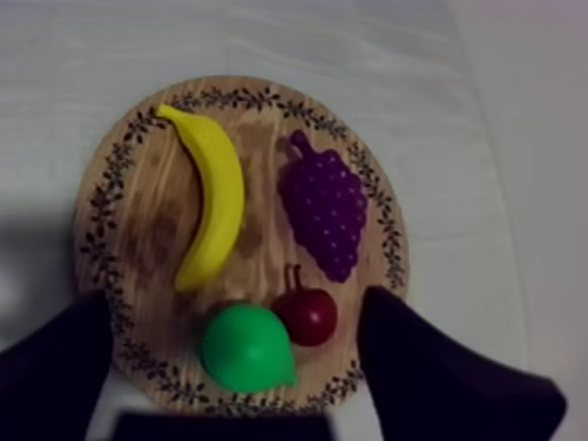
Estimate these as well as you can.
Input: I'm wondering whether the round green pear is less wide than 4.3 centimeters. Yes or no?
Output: no
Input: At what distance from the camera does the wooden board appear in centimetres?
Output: 34.2 centimeters
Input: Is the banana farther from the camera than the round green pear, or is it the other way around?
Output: the banana
